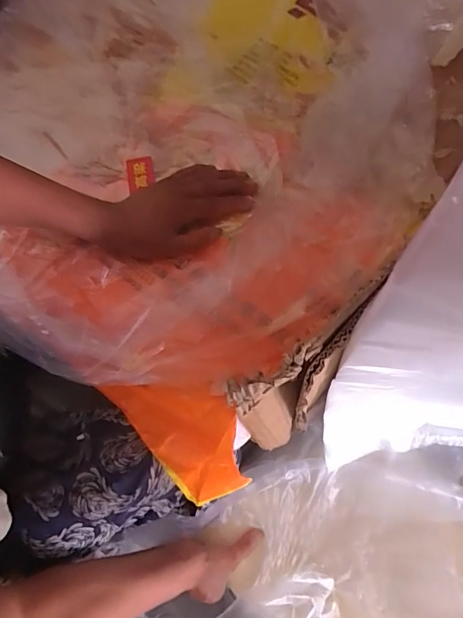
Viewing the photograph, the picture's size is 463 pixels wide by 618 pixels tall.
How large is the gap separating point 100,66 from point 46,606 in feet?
1.839

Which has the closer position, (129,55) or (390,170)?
(390,170)

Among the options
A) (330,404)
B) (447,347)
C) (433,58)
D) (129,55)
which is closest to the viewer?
(447,347)

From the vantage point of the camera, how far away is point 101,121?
0.489 meters

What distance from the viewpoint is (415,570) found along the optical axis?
53.6 centimetres

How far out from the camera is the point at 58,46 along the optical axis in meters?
0.513

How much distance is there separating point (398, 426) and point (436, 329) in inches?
9.04

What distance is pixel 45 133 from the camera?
472 millimetres

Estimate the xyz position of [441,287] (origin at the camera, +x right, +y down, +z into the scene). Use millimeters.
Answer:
(98, -10, 192)

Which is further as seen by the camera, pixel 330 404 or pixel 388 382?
pixel 330 404

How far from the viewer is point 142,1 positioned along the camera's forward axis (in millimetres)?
521

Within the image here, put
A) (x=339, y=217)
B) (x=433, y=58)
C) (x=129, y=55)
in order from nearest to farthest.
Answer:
(x=339, y=217)
(x=433, y=58)
(x=129, y=55)

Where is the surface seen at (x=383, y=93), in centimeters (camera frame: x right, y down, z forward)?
(16.4, -23.1, 44.5)

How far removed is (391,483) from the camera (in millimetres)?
568

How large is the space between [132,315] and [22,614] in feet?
0.862

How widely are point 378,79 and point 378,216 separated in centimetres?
16.9

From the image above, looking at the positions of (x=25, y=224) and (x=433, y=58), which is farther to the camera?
(x=433, y=58)

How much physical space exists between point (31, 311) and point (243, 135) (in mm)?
296

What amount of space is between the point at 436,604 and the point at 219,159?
1.952ft

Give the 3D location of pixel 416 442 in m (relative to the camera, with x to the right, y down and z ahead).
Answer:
(0.198, 0.143, 0.442)

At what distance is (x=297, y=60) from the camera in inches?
19.47

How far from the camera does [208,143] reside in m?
0.460

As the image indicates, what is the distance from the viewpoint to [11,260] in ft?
1.443
